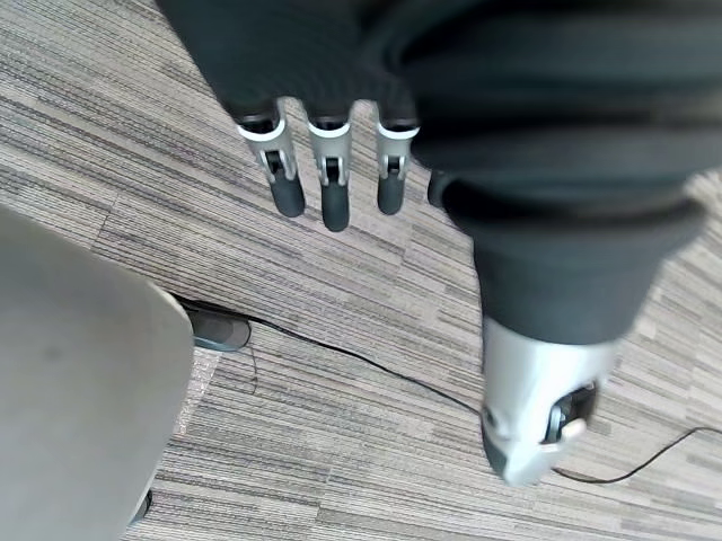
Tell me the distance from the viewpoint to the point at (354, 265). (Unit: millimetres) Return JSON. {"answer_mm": 665}
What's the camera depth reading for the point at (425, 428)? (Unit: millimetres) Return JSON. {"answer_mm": 696}
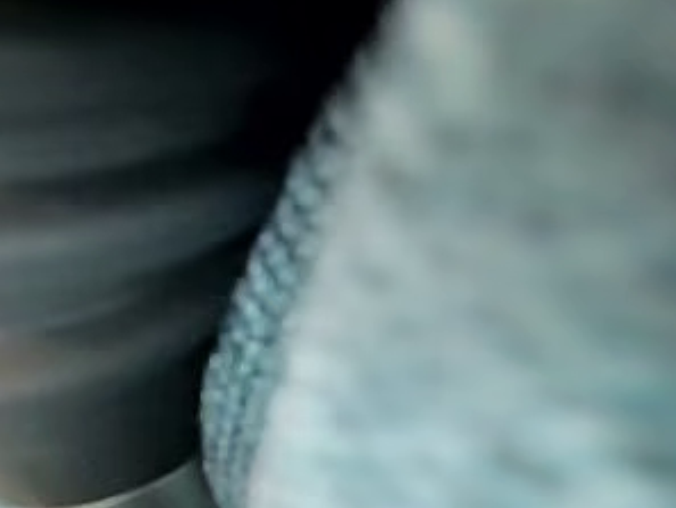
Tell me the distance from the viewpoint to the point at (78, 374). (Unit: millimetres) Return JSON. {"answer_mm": 73}
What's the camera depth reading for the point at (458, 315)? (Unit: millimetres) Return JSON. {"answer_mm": 46}
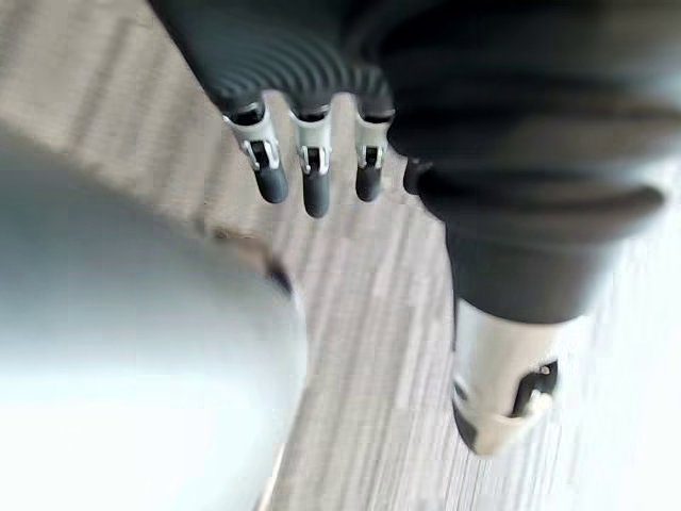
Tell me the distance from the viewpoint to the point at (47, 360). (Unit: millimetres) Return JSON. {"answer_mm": 65}
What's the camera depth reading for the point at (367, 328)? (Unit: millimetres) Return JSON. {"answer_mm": 754}
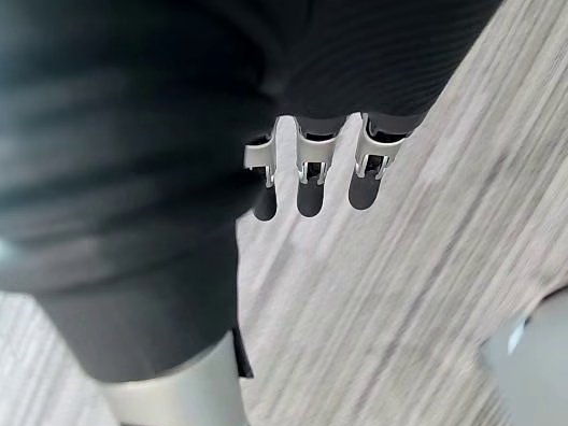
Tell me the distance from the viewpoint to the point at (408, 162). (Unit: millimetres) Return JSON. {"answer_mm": 604}
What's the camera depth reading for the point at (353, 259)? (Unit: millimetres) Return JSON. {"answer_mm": 623}
